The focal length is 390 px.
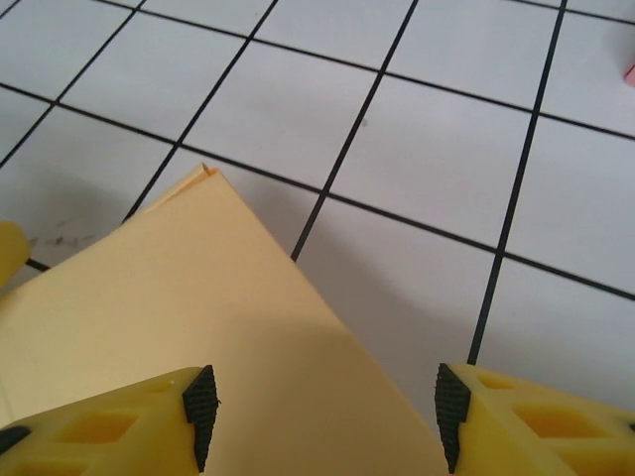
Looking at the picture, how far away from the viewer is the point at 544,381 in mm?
178

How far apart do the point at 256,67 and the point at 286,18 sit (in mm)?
53

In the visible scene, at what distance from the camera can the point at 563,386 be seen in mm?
177

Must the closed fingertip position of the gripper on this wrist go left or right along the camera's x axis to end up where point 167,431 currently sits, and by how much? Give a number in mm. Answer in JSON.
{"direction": "left", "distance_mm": 28}

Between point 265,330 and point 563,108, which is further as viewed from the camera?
point 563,108

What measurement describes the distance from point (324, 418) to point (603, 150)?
22.0 centimetres

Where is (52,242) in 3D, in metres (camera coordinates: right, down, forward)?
(-0.151, 0.000, 0.222)

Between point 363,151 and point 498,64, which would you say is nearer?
point 363,151

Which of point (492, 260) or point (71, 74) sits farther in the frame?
point (71, 74)

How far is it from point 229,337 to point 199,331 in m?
0.012

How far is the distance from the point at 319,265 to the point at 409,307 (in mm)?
50

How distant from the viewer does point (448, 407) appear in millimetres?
86

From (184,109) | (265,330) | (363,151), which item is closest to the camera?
(265,330)

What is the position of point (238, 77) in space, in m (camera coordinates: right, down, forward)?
(-0.053, -0.112, 0.266)

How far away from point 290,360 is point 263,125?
0.159m

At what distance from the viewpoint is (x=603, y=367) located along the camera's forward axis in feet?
0.588

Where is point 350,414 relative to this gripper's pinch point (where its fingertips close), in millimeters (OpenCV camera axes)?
(10, 26, 44)

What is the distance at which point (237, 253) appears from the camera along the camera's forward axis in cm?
15.8

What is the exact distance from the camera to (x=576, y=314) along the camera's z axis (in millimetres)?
189

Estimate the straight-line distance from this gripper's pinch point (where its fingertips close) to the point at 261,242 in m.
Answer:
0.078

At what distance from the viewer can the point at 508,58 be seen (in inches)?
10.21

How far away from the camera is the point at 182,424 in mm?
74

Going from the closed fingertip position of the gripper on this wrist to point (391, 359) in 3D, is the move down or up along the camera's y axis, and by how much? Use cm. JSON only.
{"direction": "down", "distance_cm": 2.1}

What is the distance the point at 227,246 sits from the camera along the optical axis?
0.159m

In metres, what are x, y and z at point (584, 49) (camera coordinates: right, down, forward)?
(0.178, -0.129, 0.259)

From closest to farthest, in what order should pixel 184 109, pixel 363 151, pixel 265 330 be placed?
pixel 265 330 < pixel 363 151 < pixel 184 109

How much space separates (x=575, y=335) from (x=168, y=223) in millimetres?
195
